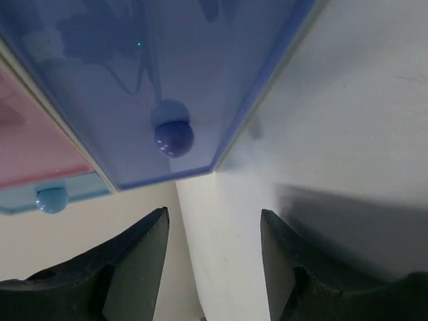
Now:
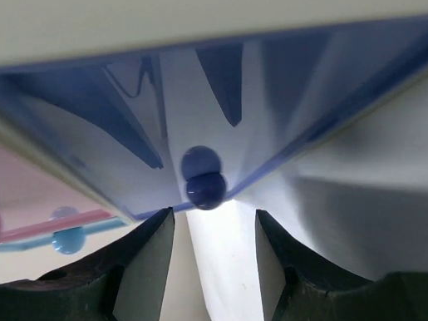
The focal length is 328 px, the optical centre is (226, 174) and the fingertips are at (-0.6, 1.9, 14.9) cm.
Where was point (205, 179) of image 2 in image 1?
[173, 129]
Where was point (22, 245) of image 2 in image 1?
[7, 209]
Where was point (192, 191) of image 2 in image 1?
[160, 140]
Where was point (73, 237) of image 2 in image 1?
[57, 198]
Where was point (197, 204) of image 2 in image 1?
[166, 153]
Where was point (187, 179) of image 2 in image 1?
[155, 127]
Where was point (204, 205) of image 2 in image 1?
[172, 153]
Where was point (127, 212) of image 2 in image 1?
[111, 178]
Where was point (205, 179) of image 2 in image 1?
[173, 129]
